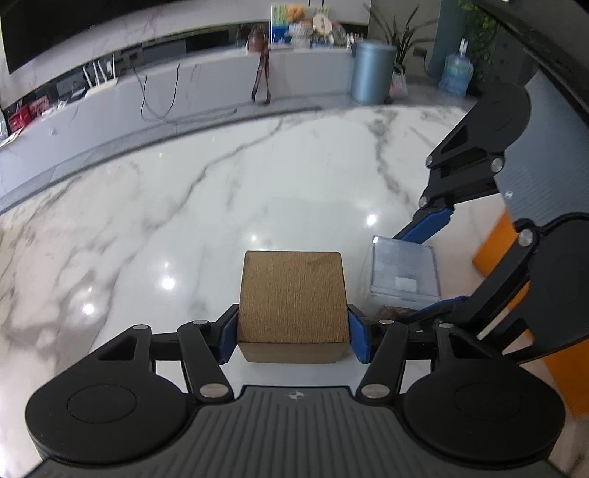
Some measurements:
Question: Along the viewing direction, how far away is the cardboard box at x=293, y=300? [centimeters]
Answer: About 13.6cm from the camera.

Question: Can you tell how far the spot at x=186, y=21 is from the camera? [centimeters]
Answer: Approximately 109.3cm.

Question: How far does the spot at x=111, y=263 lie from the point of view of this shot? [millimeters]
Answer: Roughly 219mm.

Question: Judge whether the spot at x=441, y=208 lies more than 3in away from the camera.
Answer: Yes.

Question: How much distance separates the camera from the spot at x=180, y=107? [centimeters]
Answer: Estimated at 127.6cm.

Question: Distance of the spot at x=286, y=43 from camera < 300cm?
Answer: Yes.

